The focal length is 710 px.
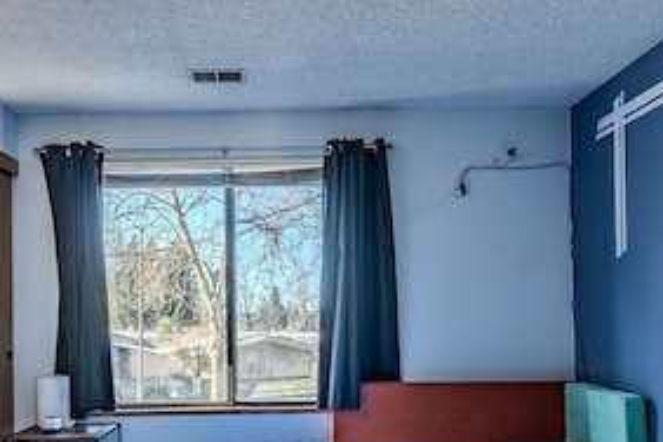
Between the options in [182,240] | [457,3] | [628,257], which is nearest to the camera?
[457,3]

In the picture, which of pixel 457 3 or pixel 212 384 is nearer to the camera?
pixel 457 3

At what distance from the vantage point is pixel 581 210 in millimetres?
4273

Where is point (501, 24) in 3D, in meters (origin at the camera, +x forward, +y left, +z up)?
(3.25, -0.71, 0.80)

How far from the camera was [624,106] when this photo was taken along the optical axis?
380 cm

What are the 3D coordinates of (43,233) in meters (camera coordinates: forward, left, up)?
(4.23, 1.74, -0.09)

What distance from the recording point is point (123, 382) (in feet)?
13.8

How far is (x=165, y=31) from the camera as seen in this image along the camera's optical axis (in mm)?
3172

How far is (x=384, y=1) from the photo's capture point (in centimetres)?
297

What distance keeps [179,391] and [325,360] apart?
0.93m

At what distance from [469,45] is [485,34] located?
0.46 feet

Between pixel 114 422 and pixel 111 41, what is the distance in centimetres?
211

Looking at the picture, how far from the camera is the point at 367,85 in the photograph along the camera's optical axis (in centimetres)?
397

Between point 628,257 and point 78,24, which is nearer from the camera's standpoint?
point 78,24

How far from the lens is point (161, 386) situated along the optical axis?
4214 mm

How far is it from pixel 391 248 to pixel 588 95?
1373 mm

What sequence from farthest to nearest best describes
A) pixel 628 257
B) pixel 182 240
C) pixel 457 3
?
pixel 182 240, pixel 628 257, pixel 457 3

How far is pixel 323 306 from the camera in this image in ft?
13.7

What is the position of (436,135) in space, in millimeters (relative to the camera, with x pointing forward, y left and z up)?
(4466, -614, 485)

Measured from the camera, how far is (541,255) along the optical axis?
173 inches

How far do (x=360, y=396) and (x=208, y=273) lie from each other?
1182mm

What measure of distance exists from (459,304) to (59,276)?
2.39 metres
